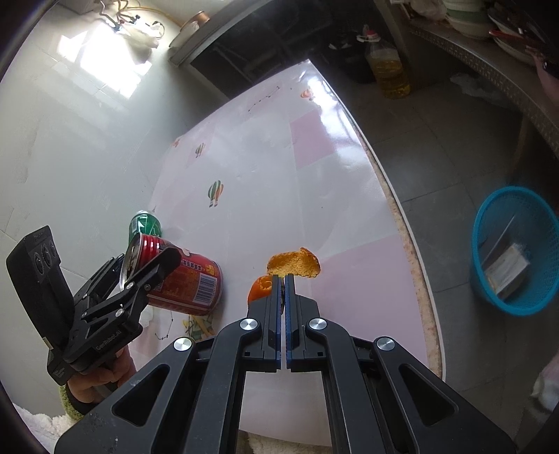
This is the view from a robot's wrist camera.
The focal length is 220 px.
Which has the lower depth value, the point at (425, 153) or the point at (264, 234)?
That would be the point at (264, 234).
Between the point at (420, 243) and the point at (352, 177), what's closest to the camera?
That would be the point at (352, 177).
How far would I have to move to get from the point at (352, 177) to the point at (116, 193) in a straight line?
Estimated: 65.1 cm.
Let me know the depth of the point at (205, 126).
Somewhere near 51.7 cm.
